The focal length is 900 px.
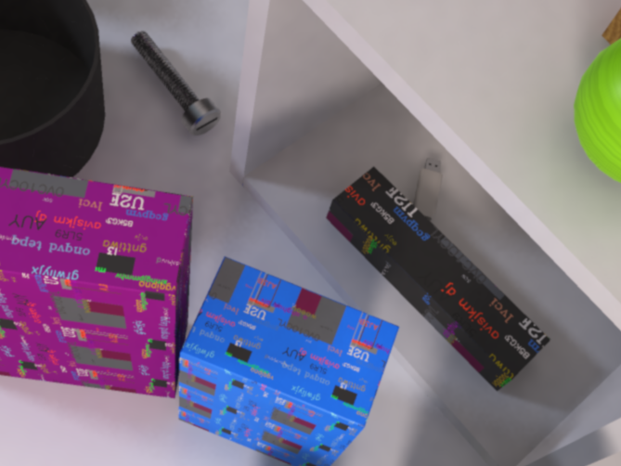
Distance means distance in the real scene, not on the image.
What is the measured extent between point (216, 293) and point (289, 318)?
4.4cm

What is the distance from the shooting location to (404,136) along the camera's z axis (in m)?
0.755

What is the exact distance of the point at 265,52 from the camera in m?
0.572

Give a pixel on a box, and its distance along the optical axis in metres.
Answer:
(280, 367), 0.504 metres

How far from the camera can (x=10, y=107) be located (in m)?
0.731

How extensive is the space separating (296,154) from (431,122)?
0.280m

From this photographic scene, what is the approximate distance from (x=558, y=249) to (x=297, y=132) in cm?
32.7

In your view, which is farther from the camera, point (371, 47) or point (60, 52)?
point (60, 52)

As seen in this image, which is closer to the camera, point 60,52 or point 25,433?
point 25,433

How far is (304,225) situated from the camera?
70.9 centimetres

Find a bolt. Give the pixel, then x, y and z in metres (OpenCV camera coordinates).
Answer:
(194, 109), at (-0.093, -0.099, 0.724)

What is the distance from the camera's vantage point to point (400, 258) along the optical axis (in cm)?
67.1

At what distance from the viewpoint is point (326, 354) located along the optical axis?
510 millimetres

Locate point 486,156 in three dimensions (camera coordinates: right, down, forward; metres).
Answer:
(0.088, -0.038, 0.449)

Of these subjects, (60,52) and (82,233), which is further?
(60,52)

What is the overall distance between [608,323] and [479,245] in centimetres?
11.8

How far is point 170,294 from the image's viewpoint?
46.2 cm

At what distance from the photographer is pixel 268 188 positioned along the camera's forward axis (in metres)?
0.718

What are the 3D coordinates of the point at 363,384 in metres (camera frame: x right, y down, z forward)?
(0.030, 0.085, 0.506)
